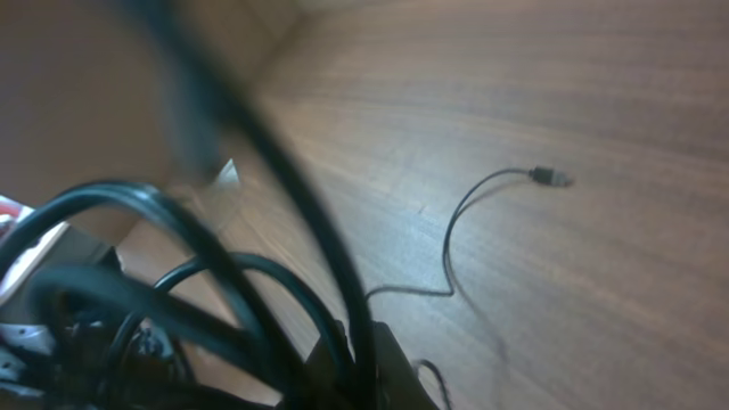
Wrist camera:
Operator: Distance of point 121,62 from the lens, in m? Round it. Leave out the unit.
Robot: 0.80
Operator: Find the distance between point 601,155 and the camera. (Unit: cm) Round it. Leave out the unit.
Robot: 36
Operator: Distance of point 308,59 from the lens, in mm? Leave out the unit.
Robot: 839
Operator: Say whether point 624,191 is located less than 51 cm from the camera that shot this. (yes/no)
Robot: yes
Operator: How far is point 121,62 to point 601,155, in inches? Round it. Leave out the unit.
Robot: 36
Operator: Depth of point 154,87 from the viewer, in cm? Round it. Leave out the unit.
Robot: 86
